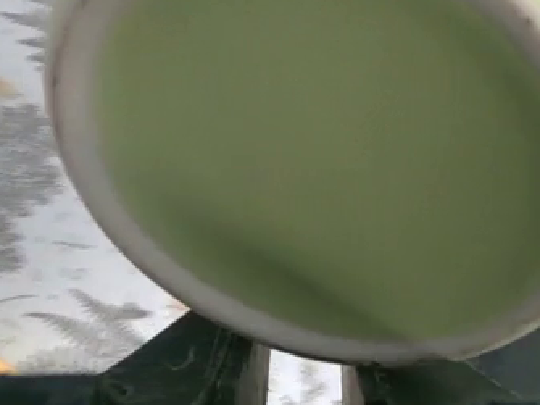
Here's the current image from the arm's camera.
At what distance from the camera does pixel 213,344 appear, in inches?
About 3.7 inches
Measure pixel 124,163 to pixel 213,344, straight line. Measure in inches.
About 1.2 inches
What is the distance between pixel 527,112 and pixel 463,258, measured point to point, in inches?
About 0.8 inches
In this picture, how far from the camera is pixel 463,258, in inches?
About 2.8 inches
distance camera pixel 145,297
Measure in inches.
About 17.1 inches
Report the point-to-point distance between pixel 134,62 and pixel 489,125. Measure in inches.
About 1.3 inches
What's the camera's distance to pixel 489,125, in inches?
About 2.4 inches
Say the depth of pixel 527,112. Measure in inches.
About 2.3 inches
